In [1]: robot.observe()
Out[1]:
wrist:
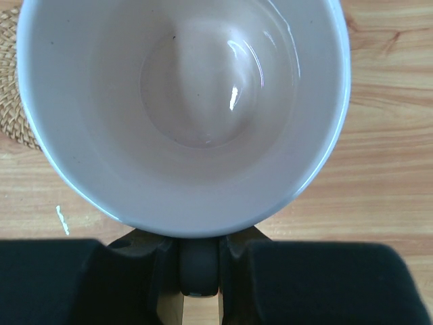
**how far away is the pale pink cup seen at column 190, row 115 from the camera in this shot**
6 inches

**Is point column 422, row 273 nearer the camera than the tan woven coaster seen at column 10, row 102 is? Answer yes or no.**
no

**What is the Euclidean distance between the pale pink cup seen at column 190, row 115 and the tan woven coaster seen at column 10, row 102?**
6 inches

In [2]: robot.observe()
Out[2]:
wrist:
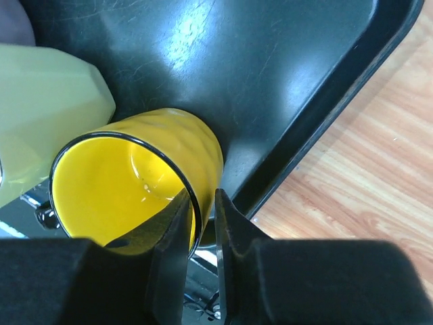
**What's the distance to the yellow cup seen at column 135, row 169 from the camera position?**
8 inches

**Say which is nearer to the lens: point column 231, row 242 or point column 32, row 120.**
point column 231, row 242

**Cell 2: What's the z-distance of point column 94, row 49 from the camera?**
8 inches

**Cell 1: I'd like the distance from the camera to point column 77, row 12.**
3 inches

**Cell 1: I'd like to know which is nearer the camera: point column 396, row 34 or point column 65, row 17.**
point column 65, row 17

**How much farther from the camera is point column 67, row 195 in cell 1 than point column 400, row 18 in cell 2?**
3 inches

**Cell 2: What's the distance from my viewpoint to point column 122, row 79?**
8 inches

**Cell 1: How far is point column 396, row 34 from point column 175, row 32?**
7 inches

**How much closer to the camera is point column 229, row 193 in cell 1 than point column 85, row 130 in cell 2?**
3 inches

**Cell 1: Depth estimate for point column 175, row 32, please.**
5 inches

